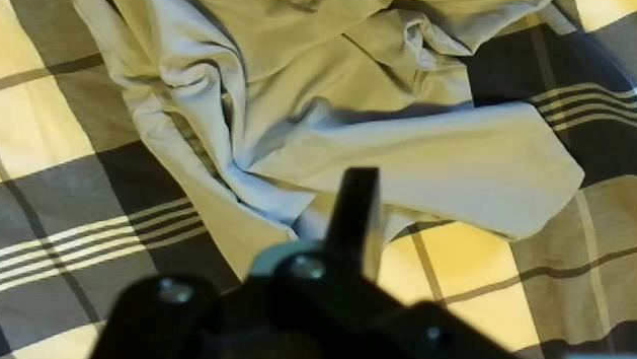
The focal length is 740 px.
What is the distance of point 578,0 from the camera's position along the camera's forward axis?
22.44 inches

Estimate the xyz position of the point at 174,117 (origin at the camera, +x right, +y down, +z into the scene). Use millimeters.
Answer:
(-115, -52, 629)

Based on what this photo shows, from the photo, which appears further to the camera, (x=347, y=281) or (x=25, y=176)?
(x=25, y=176)

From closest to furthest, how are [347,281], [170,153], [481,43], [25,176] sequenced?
[347,281]
[481,43]
[170,153]
[25,176]

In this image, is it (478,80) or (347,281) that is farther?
(478,80)

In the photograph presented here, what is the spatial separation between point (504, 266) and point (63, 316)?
0.414 m

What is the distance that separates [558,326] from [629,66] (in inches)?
10.58

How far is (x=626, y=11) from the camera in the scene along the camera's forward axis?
574 millimetres

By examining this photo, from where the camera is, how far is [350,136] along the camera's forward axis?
613 mm

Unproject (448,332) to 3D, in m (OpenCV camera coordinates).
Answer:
(0.016, 0.019, 0.093)

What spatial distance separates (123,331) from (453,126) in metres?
0.525

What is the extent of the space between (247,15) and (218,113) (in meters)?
0.081

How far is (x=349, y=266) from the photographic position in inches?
4.73

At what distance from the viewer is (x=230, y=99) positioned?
613 millimetres

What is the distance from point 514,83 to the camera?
23.99 inches

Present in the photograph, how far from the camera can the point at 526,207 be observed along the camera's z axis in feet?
2.078

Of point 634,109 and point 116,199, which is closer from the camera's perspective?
point 634,109

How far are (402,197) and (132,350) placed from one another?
54.3 cm

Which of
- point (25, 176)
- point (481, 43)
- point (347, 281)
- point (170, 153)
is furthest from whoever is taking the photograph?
point (25, 176)

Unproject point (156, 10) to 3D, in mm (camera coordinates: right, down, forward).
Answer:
(-121, -128, 579)

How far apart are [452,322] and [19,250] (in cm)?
68.7

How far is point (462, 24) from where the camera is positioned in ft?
1.877

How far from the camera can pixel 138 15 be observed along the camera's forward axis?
1.951 feet
